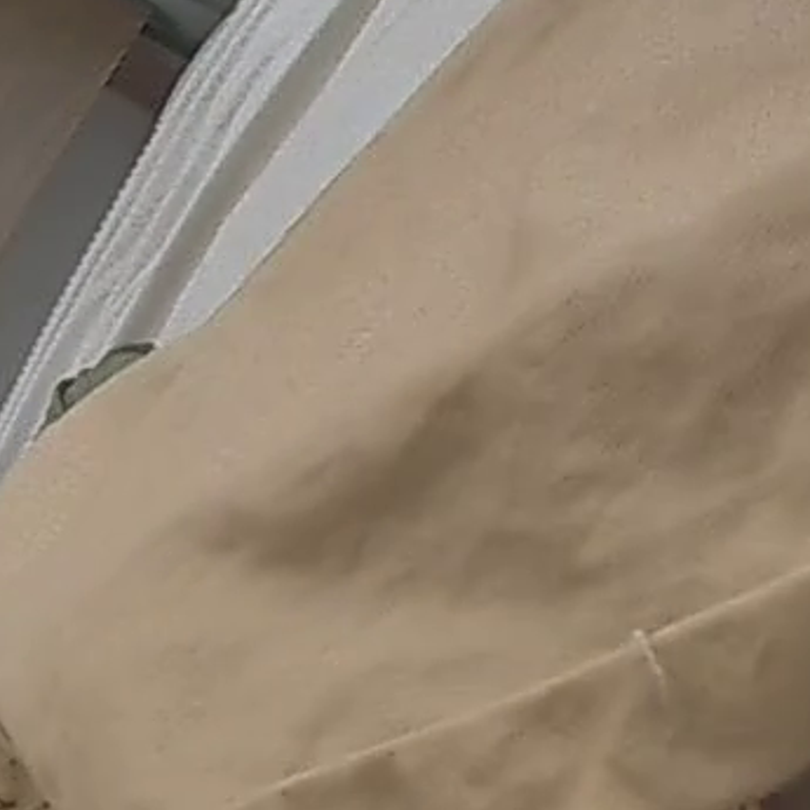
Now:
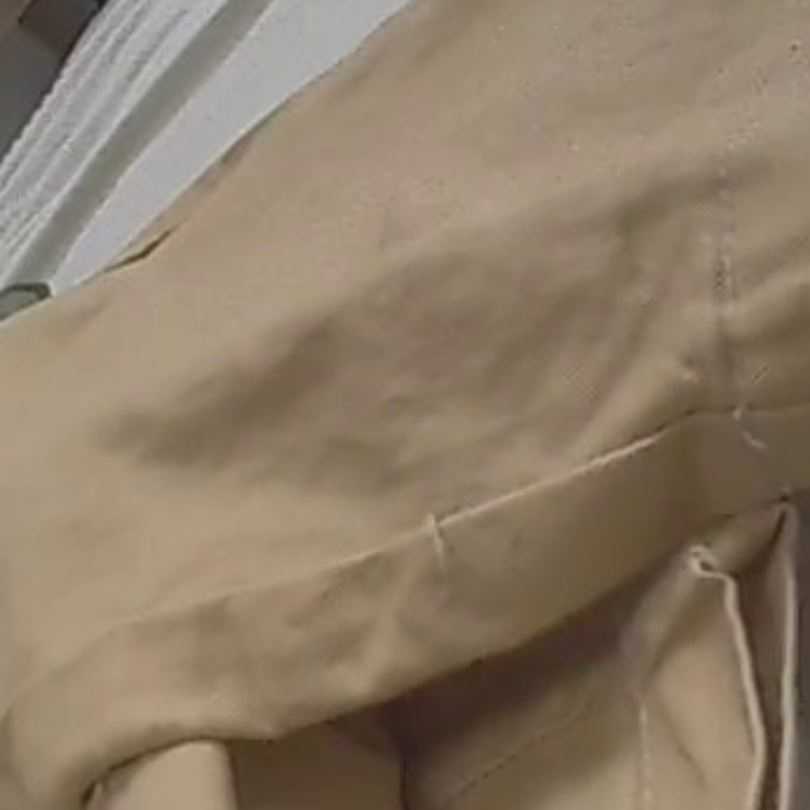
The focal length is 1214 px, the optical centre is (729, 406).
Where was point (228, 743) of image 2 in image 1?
out of view
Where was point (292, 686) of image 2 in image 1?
out of view
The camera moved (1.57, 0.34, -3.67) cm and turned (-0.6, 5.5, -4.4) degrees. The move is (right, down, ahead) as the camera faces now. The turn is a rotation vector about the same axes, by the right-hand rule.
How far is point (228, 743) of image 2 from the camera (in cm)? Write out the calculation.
In image 1: out of view, so can't triangulate
Estimated depth ≈ 12.5 cm
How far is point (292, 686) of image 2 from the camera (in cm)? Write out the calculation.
In image 1: out of view, so can't triangulate
Estimated depth ≈ 12.4 cm
